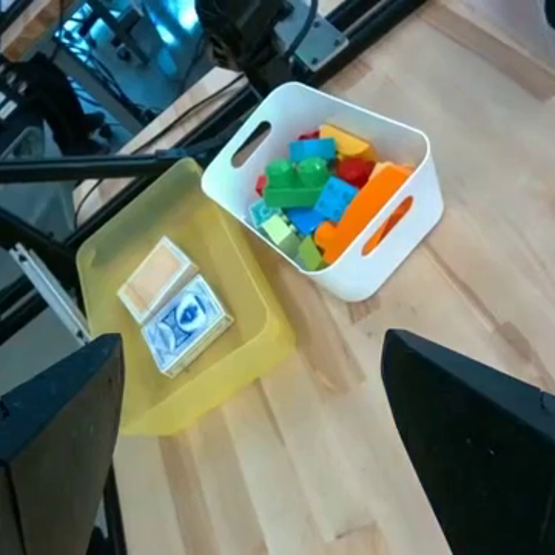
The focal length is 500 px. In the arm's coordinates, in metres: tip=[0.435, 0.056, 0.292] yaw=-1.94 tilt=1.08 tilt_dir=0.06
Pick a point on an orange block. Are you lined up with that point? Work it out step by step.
Orange block: at (333, 236)
Spot straight below the gripper: (535, 510)
Gap right in the picture ≈ -0.078 m
Gap up in the picture ≈ 0.210 m
Picture right, in the arm's axes = (cos(yaw), sin(yaw)) = (cos(-1.94), sin(-1.94)) = (-0.361, -0.933)
Picture up, in the arm's axes = (-sin(yaw), cos(yaw)) = (0.933, -0.361)
Move = gap right × picture right + gap up × picture up = -0.078 × (-0.361, -0.933) + 0.210 × (0.933, -0.361) = (0.224, -0.003) m
Goal = tip + move = (0.435, 0.056) + (0.224, -0.003) = (0.659, 0.053) m
Distance to move = √(0.224² + (-0.003)²) = 0.224 m
Lined up (within 0.02 m)? 0.224 ≥ 0.02, so no
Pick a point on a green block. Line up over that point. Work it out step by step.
Green block: at (278, 230)
Spot straight below the gripper: (535, 510)
Gap right in the picture ≈ -0.135 m
Gap up in the picture ≈ 0.248 m
Picture right, in the arm's axes = (cos(yaw), sin(yaw)) = (cos(-1.94), sin(-1.94)) = (-0.361, -0.933)
Picture up, in the arm's axes = (-sin(yaw), cos(yaw)) = (0.933, -0.361)
Move = gap right × picture right + gap up × picture up = -0.135 × (-0.361, -0.933) + 0.248 × (0.933, -0.361) = (0.280, 0.036) m
Goal = tip + move = (0.435, 0.056) + (0.280, 0.036) = (0.715, 0.092) m
Distance to move = √(0.280² + 0.036²) = 0.282 m
Lined up already (within 0.02 m)? 0.282 ≥ 0.02, so no
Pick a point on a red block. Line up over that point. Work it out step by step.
Red block: at (353, 168)
Spot straight below the gripper: (535, 510)
Gap right in the picture ≈ -0.052 m
Gap up in the picture ≈ 0.279 m
Picture right, in the arm's axes = (cos(yaw), sin(yaw)) = (cos(-1.94), sin(-1.94)) = (-0.361, -0.933)
Picture up, in the arm's axes = (-sin(yaw), cos(yaw)) = (0.933, -0.361)
Move = gap right × picture right + gap up × picture up = -0.052 × (-0.361, -0.933) + 0.279 × (0.933, -0.361) = (0.279, -0.052) m
Goal = tip + move = (0.435, 0.056) + (0.279, -0.052) = (0.714, 0.004) m
Distance to move = √(0.279² + (-0.052)²) = 0.284 m
Lined up already (within 0.02 m)? 0.284 ≥ 0.02, so no
